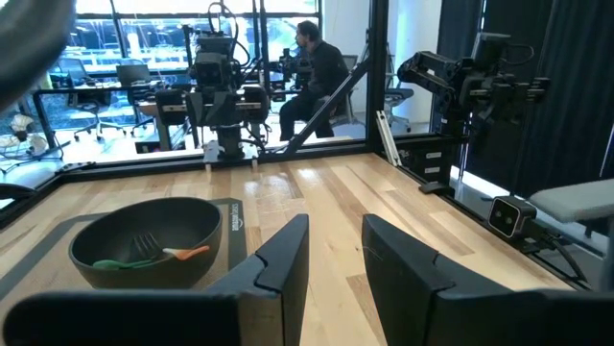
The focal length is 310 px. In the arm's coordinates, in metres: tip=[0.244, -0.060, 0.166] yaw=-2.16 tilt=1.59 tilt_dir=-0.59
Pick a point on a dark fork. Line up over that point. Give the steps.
Dark fork: at (146, 244)
Going straight down, the gripper lands: below the image
Gap right in the image: about -0.225 m
Gap up in the image: about 0.239 m
Image right, in the arm's axes = (cos(yaw), sin(yaw)) = (cos(-2.16), sin(-2.16)) = (-0.556, -0.831)
Image up, in the arm's axes = (-sin(yaw), cos(yaw)) = (0.831, -0.556)
Move = gap right * image right + gap up * image up = -0.225 * (-0.556, -0.831) + 0.239 * (0.831, -0.556) = (0.324, 0.054) m
Target = tip + move = (0.244, -0.060) + (0.324, 0.054) = (0.568, -0.006) m
Length of the move = sqrt(0.324^2 + 0.054^2) = 0.328 m
Lined up before moving (within 0.02 m)? 0.328 >= 0.02, so no
